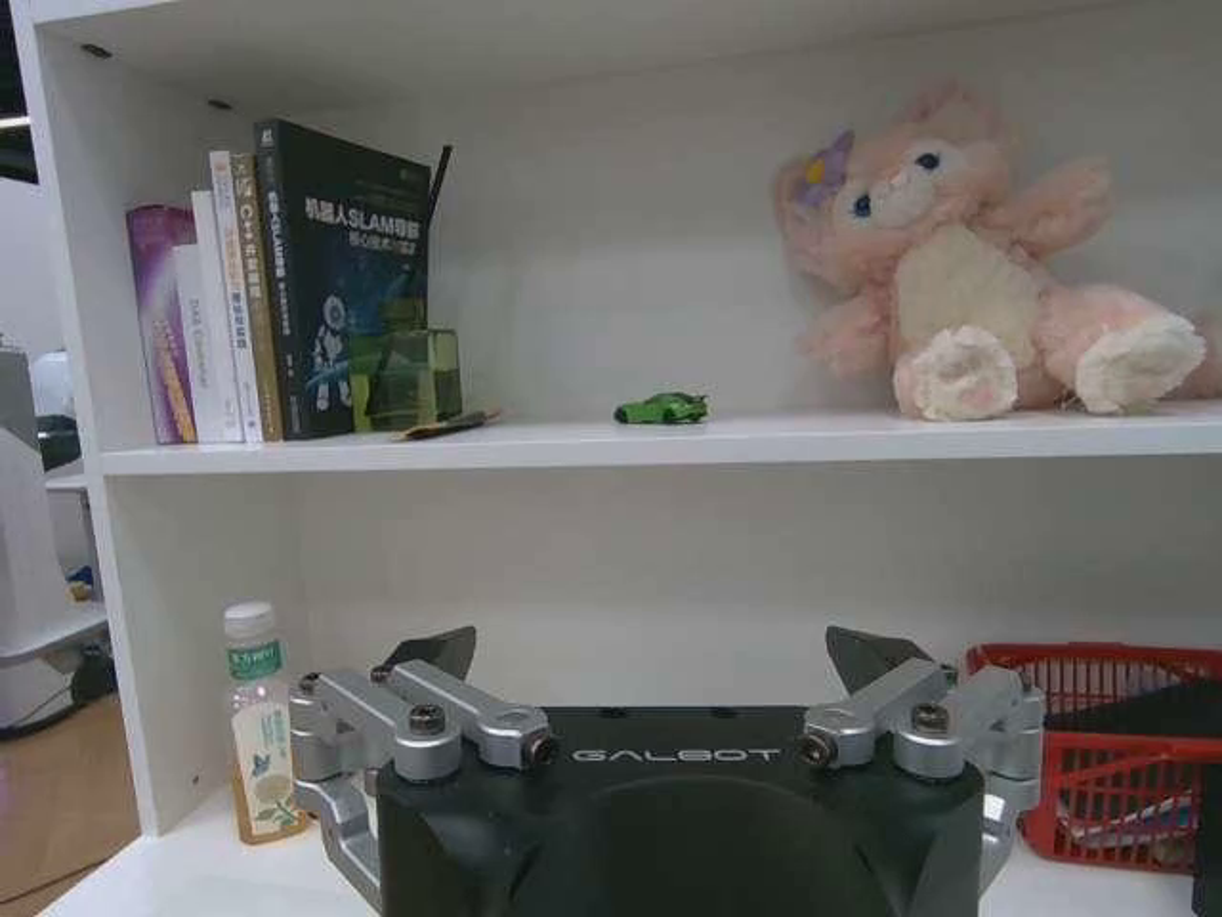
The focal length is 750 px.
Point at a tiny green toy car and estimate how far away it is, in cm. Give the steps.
Pixel: (669, 405)
Endpoints: (617, 407), (707, 407)
Size in pixels = 707 - 617 = 90 px
True size: about 7.7 cm
Distance from the camera = focal length * true size / size in pixels = 750 * 7.7 / 90 = 64.2 cm
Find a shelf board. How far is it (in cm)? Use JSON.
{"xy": [1180, 428], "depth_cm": 44.7}
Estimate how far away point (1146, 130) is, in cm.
63.0
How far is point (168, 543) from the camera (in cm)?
68.5
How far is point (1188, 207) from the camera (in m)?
0.632
